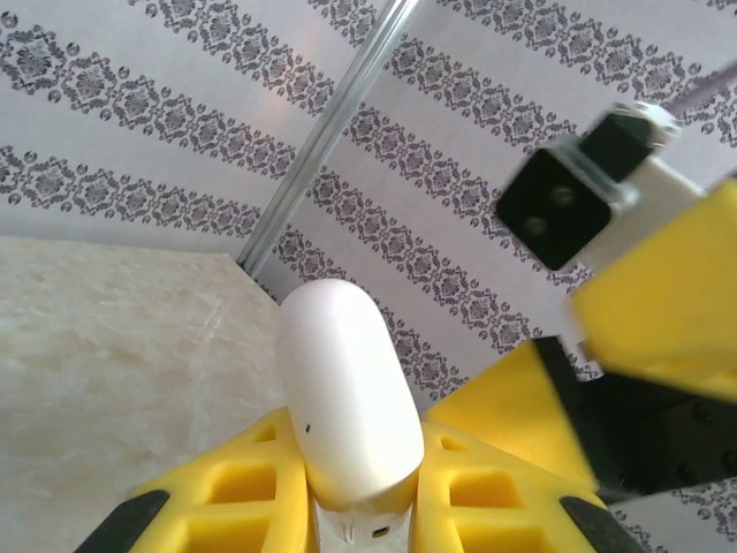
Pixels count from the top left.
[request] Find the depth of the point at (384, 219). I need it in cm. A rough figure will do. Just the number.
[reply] 80
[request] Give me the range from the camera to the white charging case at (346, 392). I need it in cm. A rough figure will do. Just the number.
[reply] 7
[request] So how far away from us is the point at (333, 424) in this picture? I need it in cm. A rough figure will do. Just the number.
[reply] 7
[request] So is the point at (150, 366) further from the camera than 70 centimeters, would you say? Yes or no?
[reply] No
